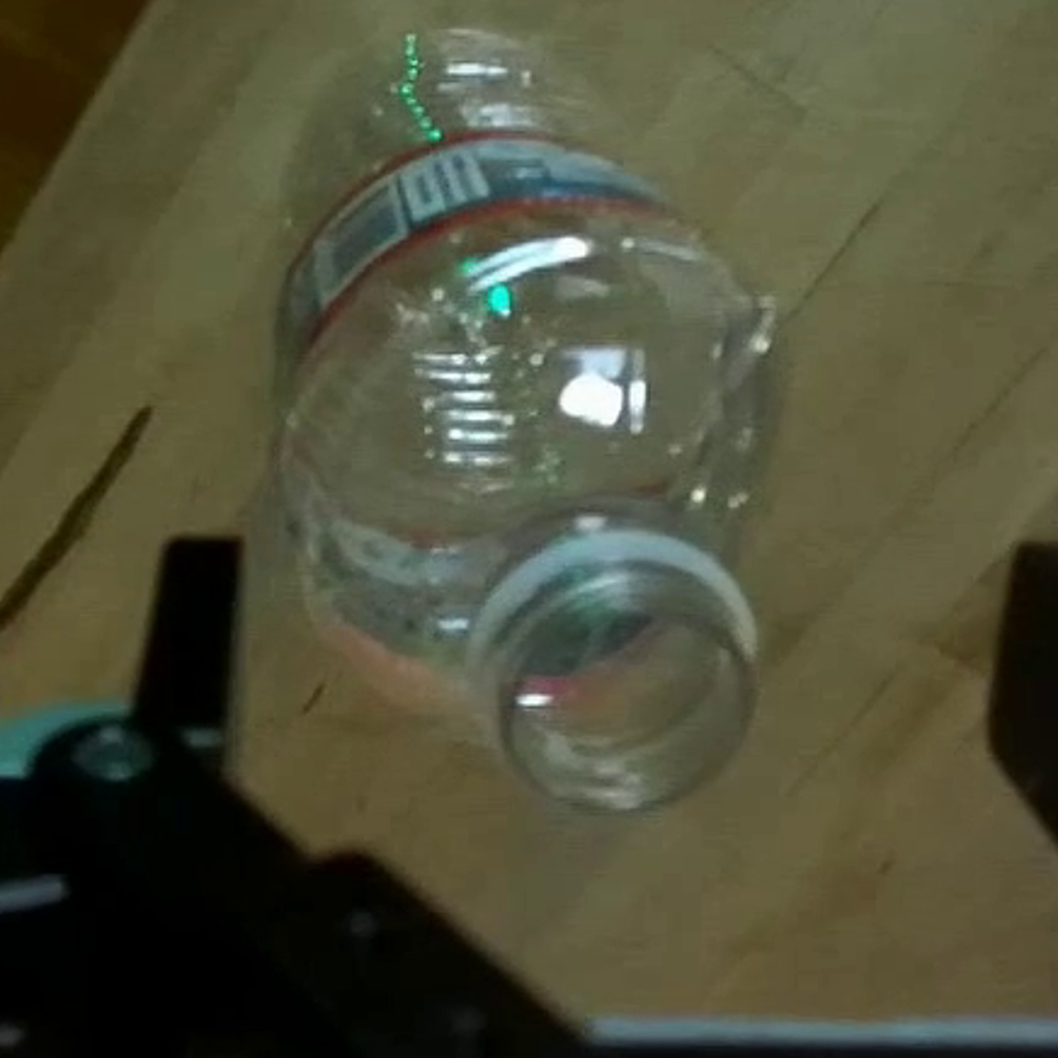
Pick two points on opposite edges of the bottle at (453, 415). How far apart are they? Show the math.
Physical size ≈ 5.7 cm
Edges: (277, 406), (762, 431)
Size in pixels = sqrt((762 - 277)^2 + (431 - 406)^2) = 486 px
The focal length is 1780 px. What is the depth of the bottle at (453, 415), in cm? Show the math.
Distance = focal length * physical size / size in pixels = 1780 * 5.7 / 486 = 20.9 cm
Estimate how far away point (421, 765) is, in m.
0.40
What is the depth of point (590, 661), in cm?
17.1
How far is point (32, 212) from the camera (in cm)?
35.0
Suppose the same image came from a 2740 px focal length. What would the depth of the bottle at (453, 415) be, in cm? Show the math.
Distance = focal length * physical size / size in pixels = 2740 * 5.7 / 486 = 32.1 cm
